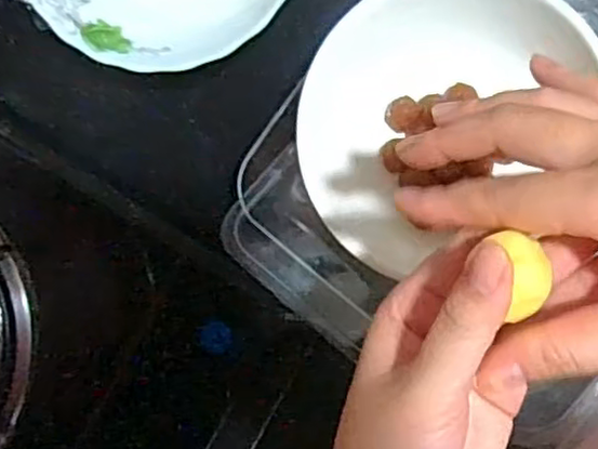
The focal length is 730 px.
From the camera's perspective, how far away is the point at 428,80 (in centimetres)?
44.0

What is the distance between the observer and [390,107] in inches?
17.41

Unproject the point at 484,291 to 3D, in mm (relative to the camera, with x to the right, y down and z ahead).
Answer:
(59, 21, 222)

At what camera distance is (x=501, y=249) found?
0.718 feet

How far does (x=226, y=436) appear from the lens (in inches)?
22.51

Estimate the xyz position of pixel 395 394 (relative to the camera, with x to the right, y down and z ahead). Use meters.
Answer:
(0.034, 0.057, 0.243)

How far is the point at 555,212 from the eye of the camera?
0.719 feet

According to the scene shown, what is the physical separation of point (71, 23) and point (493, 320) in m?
0.370

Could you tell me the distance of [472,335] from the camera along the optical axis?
22.6 cm

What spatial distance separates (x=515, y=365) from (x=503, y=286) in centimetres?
3.0

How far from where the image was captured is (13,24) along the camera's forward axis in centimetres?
55.7

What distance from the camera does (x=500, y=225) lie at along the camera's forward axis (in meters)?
0.238

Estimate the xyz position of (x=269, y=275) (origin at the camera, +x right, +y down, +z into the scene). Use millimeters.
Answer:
(-14, 31, 456)

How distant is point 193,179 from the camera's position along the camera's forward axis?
0.608m
